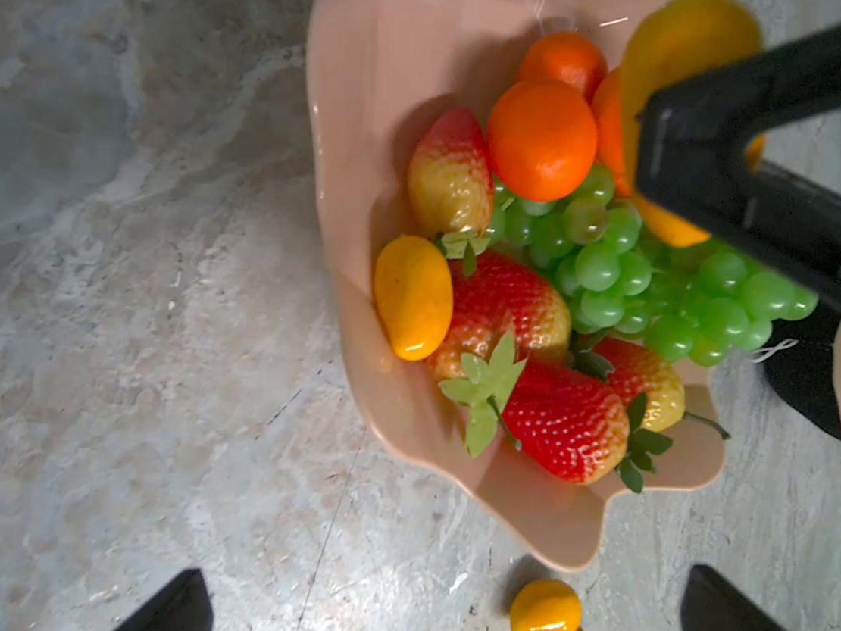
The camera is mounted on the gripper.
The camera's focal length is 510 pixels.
Input: Determine whether the longer yellow fruit at pixel column 410, row 273 is positioned to the right of the gripper in the frame. Yes or no?
Output: No
Input: what in-plane offset gets the end effector aligned with the small yellow-orange oval fruit at pixel column 546, row 604 in the wrist cam view
Reply in plain English.
Output: 47 mm right and 143 mm down, then it's aligned.
Input: As viewed from the wrist camera, by how much is the longer yellow fruit at pixel column 410, row 273 above or below the gripper's line? Reply in plain English.
Output: Shift 20 mm up to line up.
Input: How much does the wrist need to advance for the fingertips to be even with the small yellow-orange oval fruit at pixel column 546, row 604? Reply in plain English.
Output: That'd be 93 mm.
Input: How far into the scene is the longer yellow fruit at pixel column 410, row 273, counting from the camera? Reply in plain English.
Output: Maybe 164 mm.
